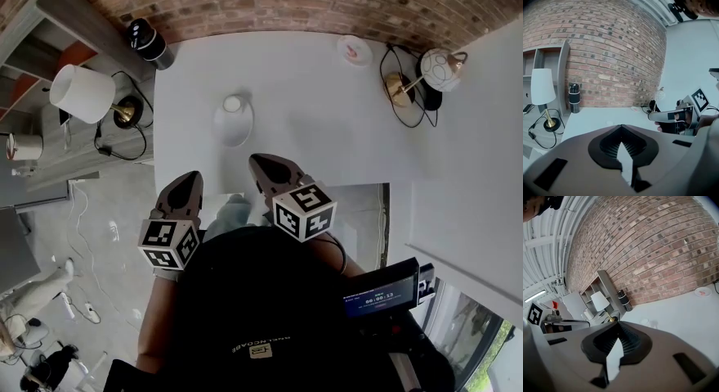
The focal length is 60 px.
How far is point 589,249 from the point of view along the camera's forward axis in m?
0.68

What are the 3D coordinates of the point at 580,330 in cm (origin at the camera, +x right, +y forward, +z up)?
(-5.3, 5.8, -4.9)

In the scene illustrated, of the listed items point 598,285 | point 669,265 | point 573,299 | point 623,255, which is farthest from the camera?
point 573,299

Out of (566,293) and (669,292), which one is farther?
(566,293)

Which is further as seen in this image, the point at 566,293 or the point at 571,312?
the point at 566,293

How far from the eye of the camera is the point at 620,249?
49.4cm

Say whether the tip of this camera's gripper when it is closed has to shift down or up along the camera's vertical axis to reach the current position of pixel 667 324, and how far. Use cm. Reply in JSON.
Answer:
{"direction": "down", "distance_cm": 13.0}

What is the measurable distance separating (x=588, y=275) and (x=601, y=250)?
53.0 centimetres

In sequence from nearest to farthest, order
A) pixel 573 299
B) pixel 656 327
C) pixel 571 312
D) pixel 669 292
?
pixel 656 327 < pixel 669 292 < pixel 571 312 < pixel 573 299

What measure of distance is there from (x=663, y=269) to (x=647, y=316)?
404 mm

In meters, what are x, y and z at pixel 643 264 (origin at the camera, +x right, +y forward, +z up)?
(0.202, 0.463, 0.260)

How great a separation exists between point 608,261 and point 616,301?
494 mm

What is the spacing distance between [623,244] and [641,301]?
619 millimetres

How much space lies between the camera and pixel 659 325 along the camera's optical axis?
0.30 m

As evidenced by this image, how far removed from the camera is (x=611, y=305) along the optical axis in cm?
93.2

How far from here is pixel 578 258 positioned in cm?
89.2

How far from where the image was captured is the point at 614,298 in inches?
27.31

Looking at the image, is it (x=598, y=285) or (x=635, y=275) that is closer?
(x=635, y=275)

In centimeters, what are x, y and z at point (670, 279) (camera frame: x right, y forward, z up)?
(41.5, 40.3, 11.6)

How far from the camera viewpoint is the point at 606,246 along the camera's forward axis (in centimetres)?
54.2

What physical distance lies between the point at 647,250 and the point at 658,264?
142mm

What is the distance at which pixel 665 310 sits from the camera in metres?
0.37

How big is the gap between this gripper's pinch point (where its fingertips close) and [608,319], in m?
0.69

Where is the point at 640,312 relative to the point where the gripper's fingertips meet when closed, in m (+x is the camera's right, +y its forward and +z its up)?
(0.198, 0.415, -0.123)

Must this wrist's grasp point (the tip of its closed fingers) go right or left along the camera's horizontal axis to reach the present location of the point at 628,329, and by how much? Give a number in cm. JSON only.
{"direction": "right", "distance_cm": 2.3}

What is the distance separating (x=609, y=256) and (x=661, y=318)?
766mm

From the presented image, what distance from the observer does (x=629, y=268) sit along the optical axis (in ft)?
1.79
